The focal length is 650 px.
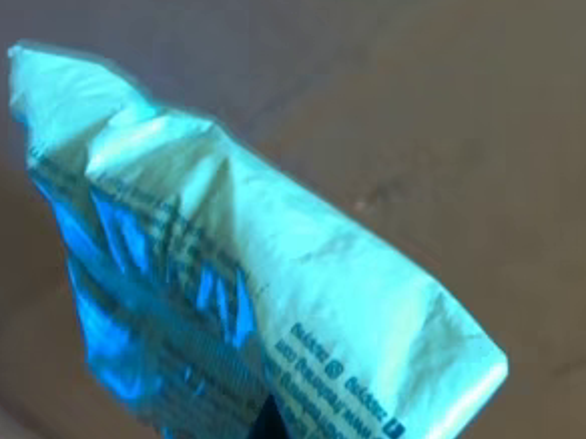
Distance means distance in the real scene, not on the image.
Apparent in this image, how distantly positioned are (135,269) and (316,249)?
0.033m

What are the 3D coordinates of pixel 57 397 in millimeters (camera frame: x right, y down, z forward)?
(-111, 84, 331)

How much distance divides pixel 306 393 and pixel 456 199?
0.472 ft

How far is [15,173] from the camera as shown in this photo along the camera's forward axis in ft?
0.843

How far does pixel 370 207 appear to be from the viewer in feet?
0.713

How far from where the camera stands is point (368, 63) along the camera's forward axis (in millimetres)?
189

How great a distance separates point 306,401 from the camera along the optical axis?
0.074 m

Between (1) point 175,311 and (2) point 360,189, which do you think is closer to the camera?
(1) point 175,311

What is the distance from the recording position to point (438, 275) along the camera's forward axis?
0.738ft

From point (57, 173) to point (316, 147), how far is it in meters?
0.114

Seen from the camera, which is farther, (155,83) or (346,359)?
(155,83)

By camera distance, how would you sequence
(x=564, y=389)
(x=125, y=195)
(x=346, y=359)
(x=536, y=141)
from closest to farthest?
(x=346, y=359) < (x=125, y=195) < (x=536, y=141) < (x=564, y=389)

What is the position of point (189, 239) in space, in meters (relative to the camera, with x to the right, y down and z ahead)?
(-0.014, 0.003, 0.092)

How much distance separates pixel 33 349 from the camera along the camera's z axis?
31.4 centimetres

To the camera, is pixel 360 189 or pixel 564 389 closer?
pixel 360 189

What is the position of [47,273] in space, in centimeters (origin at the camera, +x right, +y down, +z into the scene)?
(-10.0, 2.2, 28.3)

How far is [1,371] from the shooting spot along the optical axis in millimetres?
329

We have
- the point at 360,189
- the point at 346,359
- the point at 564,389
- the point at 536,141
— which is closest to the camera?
the point at 346,359

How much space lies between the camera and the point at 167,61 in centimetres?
20.9

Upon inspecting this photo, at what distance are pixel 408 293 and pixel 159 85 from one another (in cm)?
15.8

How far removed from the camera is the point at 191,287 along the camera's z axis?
9.5 cm

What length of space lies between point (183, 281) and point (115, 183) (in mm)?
18
